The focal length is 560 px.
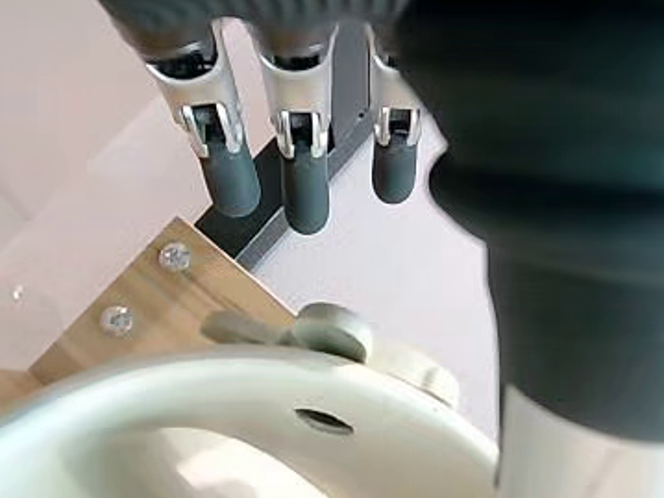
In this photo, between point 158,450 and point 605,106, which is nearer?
point 605,106

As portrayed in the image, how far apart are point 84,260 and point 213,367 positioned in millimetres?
120

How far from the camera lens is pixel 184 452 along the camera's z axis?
0.113 m

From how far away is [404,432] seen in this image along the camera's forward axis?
0.084 m

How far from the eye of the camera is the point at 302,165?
15.8 cm

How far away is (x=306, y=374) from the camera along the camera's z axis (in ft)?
0.276

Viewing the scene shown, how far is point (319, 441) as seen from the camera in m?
0.092

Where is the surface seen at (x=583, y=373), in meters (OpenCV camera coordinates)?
(0.022, 0.011, 0.048)

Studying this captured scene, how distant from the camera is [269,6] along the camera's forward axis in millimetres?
76

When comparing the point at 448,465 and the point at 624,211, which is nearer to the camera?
the point at 624,211

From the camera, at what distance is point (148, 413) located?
98mm

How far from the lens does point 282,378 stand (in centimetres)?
8.6

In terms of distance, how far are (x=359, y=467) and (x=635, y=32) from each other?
0.262 feet

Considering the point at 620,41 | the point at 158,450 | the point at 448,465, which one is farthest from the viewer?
the point at 158,450

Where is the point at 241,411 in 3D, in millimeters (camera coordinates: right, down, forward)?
(-16, 28, 94)

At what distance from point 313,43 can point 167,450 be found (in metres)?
0.087

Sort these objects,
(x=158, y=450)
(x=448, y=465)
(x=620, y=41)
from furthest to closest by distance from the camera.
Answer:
(x=158, y=450) → (x=448, y=465) → (x=620, y=41)

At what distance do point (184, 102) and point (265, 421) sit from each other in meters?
0.079

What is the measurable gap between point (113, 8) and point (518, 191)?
60 mm

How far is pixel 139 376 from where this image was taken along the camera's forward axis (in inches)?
3.82

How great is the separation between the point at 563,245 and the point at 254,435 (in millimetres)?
72

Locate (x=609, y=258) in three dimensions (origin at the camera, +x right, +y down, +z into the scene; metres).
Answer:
(0.023, 0.001, 0.046)

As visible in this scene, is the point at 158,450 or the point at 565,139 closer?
the point at 565,139
